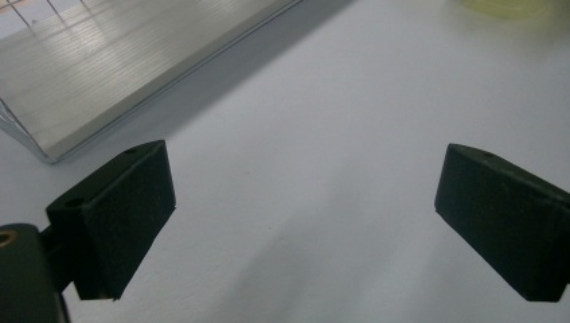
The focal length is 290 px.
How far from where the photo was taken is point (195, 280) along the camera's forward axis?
0.144 metres

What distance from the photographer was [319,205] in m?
0.164

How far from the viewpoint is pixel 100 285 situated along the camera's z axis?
6.6cm

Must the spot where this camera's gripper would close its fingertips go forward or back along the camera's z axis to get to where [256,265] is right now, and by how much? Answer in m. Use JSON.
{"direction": "forward", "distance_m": 0.036}

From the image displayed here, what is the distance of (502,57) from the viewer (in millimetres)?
226

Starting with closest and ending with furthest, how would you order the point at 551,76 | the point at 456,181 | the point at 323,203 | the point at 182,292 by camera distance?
the point at 456,181 < the point at 182,292 < the point at 323,203 < the point at 551,76

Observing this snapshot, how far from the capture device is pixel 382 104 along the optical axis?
0.671ft

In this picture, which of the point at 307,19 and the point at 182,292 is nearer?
the point at 182,292

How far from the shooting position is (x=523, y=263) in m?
0.067

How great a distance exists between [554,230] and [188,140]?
182 mm

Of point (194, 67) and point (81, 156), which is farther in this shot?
point (194, 67)

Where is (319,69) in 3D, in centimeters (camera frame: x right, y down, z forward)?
(2.7, -7.2, 22.7)

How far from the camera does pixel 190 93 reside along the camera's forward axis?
0.218 meters

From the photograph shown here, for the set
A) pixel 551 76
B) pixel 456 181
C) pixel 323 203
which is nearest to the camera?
pixel 456 181

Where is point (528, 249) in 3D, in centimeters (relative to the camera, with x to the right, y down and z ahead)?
(5.5, 2.0, 6.5)

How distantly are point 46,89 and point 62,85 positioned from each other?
11mm

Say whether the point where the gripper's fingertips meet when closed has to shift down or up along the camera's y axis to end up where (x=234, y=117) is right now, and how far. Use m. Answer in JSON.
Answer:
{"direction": "up", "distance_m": 0.032}

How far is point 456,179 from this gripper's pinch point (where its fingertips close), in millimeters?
48

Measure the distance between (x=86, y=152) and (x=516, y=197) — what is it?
224 mm

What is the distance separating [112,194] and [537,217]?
0.317 ft

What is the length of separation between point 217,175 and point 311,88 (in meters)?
0.095

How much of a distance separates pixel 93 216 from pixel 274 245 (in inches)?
4.01

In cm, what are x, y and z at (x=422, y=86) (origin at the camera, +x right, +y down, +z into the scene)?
(10.0, -5.5, 21.2)

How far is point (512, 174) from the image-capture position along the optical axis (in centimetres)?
7.0

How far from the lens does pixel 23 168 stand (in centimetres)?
18.7

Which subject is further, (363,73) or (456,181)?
(363,73)

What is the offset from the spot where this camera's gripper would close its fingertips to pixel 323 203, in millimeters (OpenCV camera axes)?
(12, 22, 53)
